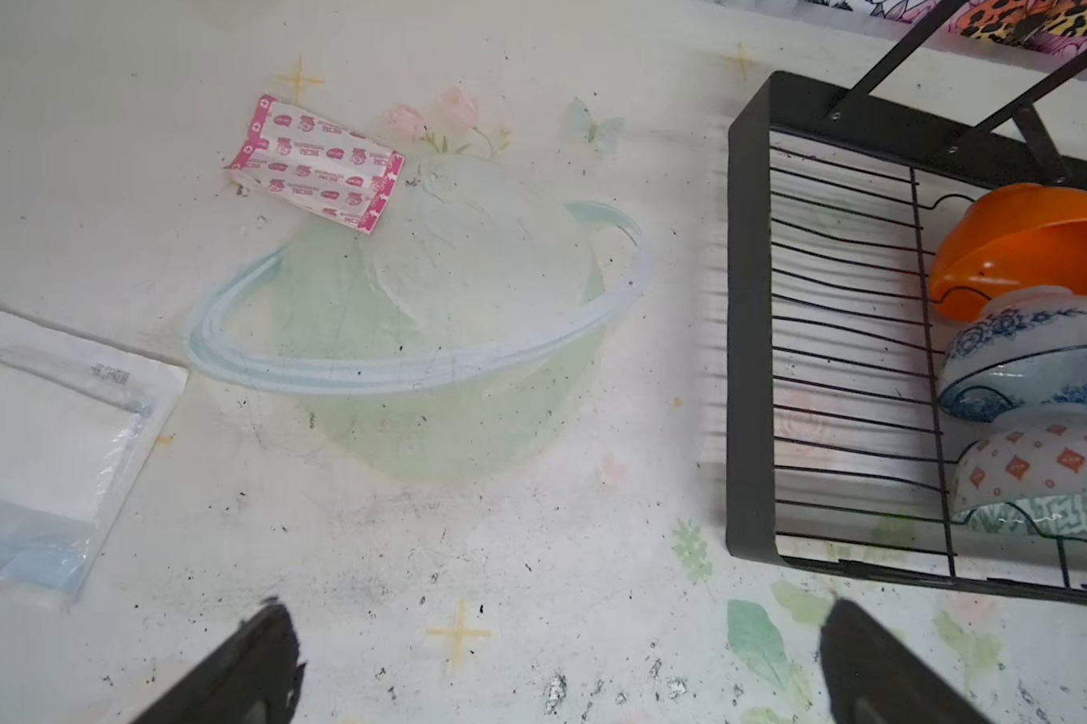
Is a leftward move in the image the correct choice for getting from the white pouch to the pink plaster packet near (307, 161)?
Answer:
no
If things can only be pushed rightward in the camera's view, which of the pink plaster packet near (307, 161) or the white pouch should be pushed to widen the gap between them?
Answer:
the pink plaster packet
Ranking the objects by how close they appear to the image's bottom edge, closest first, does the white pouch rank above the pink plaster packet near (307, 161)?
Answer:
yes
